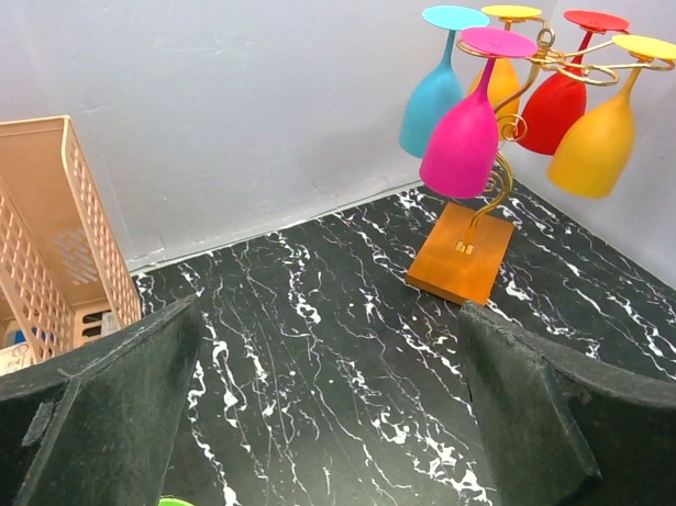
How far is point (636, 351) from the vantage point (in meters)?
0.587

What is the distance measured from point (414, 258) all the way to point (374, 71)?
303mm

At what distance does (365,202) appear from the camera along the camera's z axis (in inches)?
31.44

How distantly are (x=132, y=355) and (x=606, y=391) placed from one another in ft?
0.313

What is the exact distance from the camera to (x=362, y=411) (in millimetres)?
501

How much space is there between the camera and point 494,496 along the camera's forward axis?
17.33 inches

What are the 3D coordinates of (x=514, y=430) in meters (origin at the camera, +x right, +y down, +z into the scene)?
(0.042, 0.042, 0.101)

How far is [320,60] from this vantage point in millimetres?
624

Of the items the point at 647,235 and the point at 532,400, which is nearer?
the point at 532,400

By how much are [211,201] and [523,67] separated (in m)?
0.624

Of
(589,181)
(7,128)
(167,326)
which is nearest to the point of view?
(167,326)

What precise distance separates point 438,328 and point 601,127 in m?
0.314

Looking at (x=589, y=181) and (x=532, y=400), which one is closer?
(x=532, y=400)

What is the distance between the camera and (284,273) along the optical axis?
25.74 inches

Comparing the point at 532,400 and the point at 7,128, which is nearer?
the point at 532,400

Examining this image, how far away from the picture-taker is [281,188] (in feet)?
2.357

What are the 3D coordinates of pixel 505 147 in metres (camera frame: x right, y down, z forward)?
(0.372, -0.235, 0.961)

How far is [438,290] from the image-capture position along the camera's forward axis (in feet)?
2.065

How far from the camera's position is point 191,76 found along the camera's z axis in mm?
544

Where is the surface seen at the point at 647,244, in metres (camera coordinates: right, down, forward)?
(0.522, -0.015, 0.724)

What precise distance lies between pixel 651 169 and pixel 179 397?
0.813 m

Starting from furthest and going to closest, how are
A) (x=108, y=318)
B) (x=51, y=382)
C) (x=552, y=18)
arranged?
1. (x=552, y=18)
2. (x=108, y=318)
3. (x=51, y=382)

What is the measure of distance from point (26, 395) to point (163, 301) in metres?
0.571
